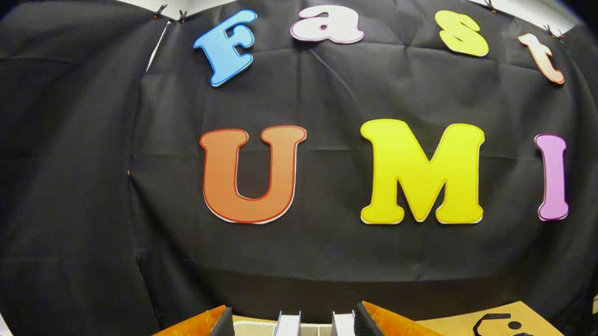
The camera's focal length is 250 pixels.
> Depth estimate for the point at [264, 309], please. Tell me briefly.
It's roughly 55.9 cm from the lens.
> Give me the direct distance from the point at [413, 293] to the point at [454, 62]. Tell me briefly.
approx 70.1 cm
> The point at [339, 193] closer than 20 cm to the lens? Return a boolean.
false
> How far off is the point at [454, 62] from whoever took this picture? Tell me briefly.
That's 50.6 cm.
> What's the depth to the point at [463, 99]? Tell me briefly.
Around 49.6 cm.
